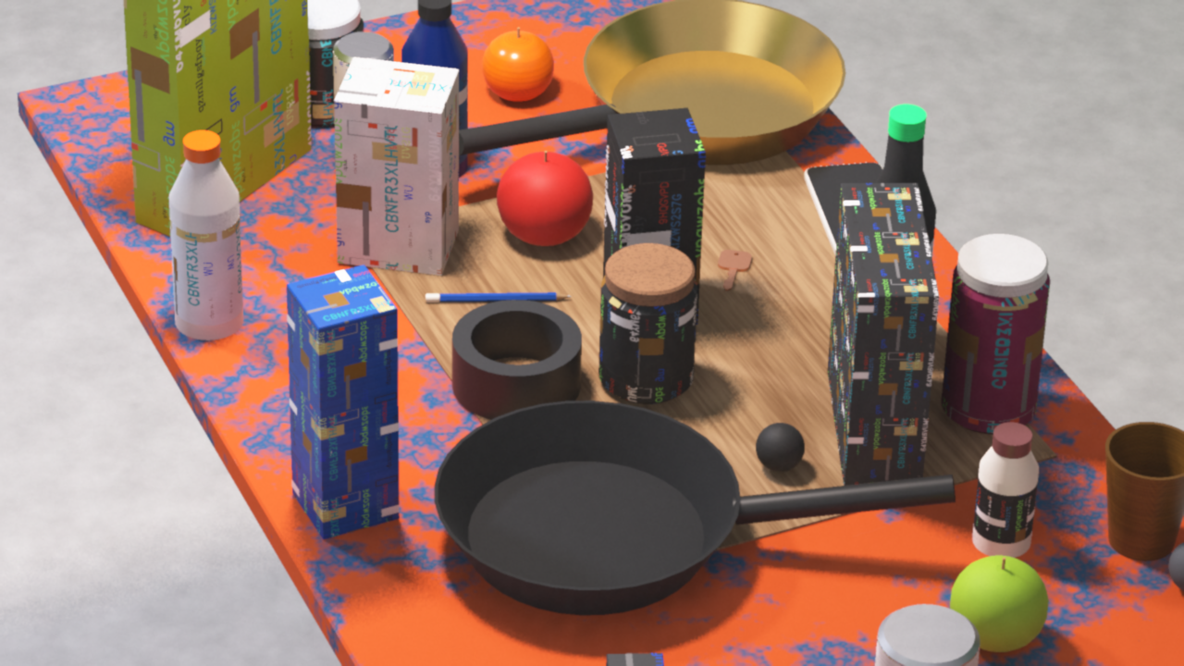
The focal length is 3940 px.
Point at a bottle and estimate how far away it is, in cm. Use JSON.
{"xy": [1006, 493], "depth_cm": 306.2}
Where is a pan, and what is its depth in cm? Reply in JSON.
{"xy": [614, 504], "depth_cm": 313.5}
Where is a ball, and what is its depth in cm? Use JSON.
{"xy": [780, 447], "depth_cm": 315.5}
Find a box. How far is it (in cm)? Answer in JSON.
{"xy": [343, 400], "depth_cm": 303.0}
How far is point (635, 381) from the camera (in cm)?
323.1
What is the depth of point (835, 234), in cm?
344.4
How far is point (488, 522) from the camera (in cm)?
311.3
